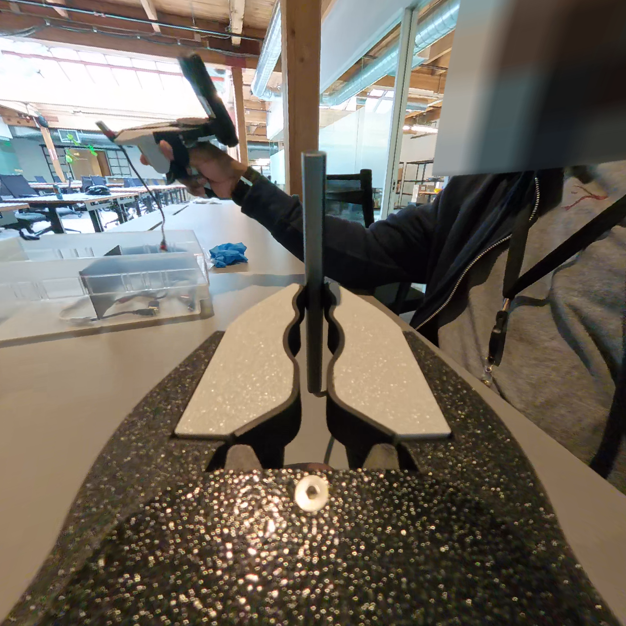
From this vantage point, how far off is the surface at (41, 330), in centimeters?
36.7 cm

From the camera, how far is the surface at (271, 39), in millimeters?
3431 mm

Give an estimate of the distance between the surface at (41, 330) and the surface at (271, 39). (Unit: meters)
4.674 m

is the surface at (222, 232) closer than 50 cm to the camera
no

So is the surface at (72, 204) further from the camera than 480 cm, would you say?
no

